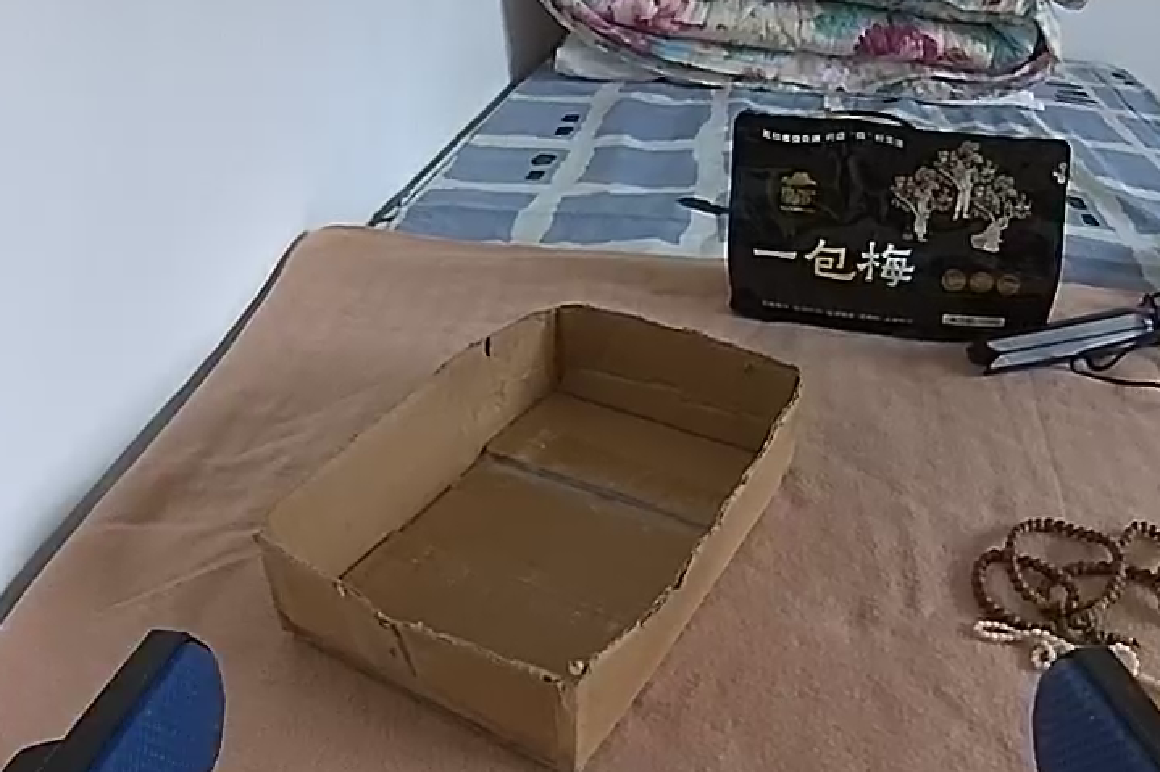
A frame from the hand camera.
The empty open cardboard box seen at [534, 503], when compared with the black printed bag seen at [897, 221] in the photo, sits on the left.
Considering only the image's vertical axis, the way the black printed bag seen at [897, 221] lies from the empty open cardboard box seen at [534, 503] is up.
